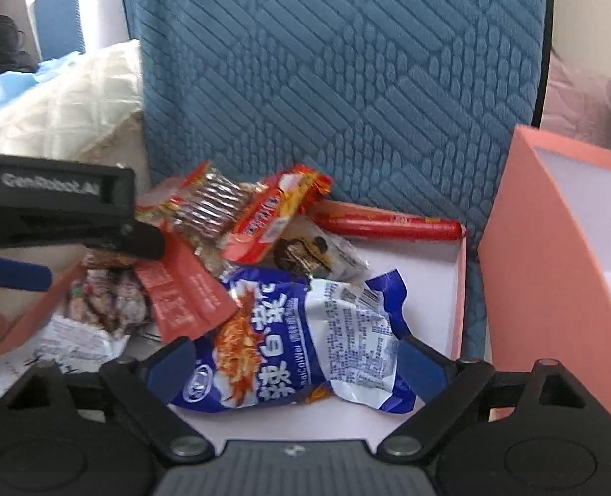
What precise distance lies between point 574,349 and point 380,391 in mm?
102

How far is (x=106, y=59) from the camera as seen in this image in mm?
421

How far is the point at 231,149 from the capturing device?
31.7cm

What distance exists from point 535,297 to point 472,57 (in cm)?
15.9

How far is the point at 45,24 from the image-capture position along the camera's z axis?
1.162 meters

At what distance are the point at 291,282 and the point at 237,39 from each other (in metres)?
0.196

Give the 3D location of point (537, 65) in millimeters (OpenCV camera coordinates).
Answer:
(158, -125, 189)

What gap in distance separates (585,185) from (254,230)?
0.250m

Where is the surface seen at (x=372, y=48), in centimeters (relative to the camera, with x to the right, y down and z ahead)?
(4.8, -14.0, 22.7)

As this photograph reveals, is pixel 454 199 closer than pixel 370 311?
No

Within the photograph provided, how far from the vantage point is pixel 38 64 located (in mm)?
606

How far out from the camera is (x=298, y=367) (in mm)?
191

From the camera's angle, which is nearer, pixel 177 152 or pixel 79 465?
pixel 79 465

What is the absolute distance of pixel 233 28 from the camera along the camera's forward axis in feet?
0.815

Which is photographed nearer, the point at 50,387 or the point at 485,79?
the point at 50,387

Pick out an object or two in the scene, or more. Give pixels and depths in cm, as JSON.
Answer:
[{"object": "blue textured cushion", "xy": [340, 73], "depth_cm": 24.8}, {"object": "pink box", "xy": [462, 288], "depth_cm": 22.3}, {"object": "blue-and-white packet", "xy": [316, 337], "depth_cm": 19.4}]

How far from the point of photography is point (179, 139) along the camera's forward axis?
325 millimetres

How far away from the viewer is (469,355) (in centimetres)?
21.0
